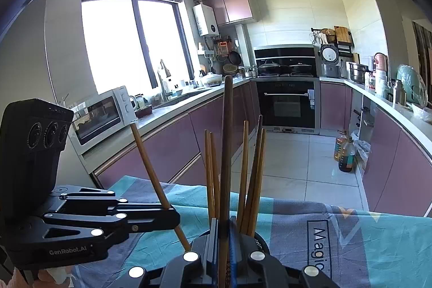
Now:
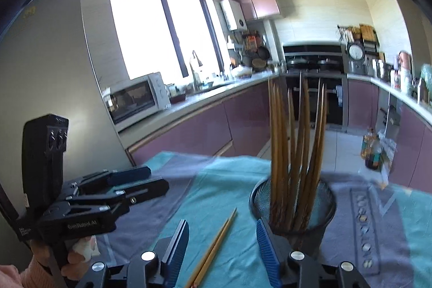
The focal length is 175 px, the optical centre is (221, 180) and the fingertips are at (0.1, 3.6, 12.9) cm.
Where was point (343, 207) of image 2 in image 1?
[297, 242]
